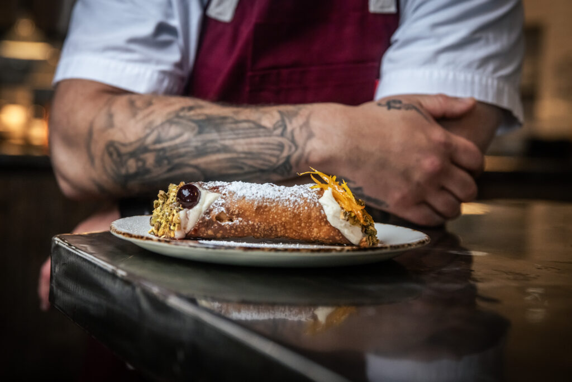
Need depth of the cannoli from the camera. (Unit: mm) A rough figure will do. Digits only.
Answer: 567
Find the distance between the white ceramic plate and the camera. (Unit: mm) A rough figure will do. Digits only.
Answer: 504
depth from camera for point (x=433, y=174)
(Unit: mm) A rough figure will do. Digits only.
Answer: 769
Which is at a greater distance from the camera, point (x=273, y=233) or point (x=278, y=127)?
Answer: point (x=278, y=127)
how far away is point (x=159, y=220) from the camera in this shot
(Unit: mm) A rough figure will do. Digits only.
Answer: 563
